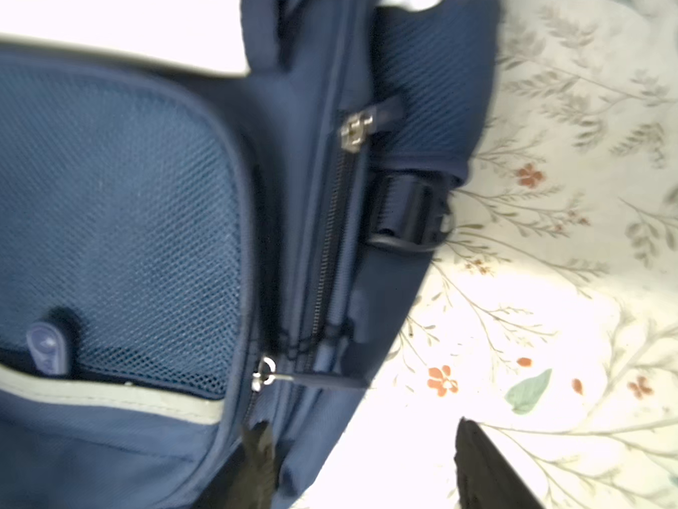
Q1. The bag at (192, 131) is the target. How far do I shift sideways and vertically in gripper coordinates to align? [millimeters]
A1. The in-plane displacement from the gripper axis to the bag at (192, 131) amounts to 54 millimeters to the left and 70 millimeters up.

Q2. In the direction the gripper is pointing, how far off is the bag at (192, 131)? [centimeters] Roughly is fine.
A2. The bag at (192, 131) lies ahead of the gripper tips, along the gripper axis, by 5 centimeters.

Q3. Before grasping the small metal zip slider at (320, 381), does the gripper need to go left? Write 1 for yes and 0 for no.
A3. 1

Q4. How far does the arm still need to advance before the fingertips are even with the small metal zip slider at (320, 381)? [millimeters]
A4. The remaining forward travel before the fingers are even with the small metal zip slider at (320, 381) is 34 millimeters.

